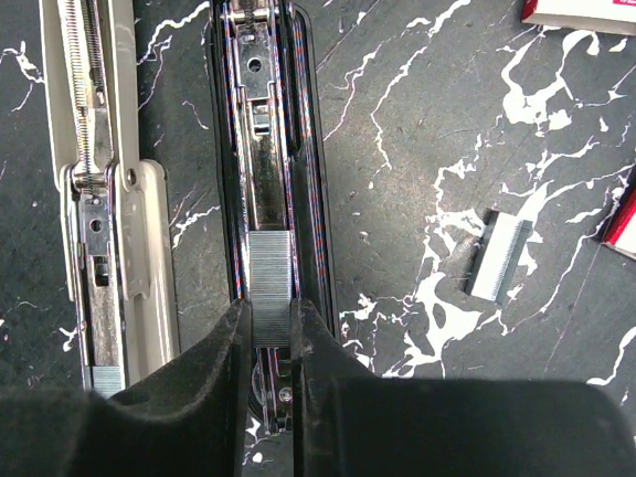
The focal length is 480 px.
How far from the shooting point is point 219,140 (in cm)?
15.2

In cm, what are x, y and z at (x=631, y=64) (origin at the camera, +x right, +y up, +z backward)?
(10.8, 6.0, -17.1)

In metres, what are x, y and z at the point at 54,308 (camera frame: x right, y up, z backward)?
(-0.107, -0.028, -0.188)

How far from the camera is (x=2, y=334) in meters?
0.190

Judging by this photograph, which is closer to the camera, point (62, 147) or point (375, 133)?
point (62, 147)

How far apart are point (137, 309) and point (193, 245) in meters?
0.032

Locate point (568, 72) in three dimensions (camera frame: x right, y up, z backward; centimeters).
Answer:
(8.7, 5.8, -17.2)

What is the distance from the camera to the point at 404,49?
17.2 centimetres

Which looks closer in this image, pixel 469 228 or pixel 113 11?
pixel 113 11

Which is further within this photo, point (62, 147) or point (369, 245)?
point (369, 245)

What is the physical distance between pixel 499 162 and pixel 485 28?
1.84 inches

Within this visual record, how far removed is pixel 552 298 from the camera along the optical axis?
0.598ft

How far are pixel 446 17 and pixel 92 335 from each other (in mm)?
165

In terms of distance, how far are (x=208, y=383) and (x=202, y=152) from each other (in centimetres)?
11.7

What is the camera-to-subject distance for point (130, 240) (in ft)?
0.527

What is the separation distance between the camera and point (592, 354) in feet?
0.607

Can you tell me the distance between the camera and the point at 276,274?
146 mm

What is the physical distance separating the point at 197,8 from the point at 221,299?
0.353 ft

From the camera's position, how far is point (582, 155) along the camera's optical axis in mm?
175

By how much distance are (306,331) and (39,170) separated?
0.444ft

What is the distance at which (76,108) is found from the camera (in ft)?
0.512
